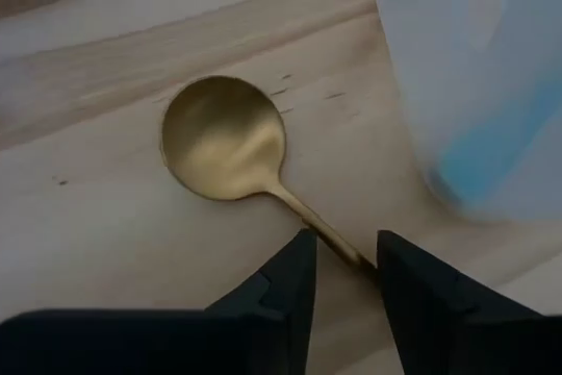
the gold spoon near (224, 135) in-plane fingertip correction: left 4.0 cm; up 3.6 cm
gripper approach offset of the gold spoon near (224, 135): 0.8 cm
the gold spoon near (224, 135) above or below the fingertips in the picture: above
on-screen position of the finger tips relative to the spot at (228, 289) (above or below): above
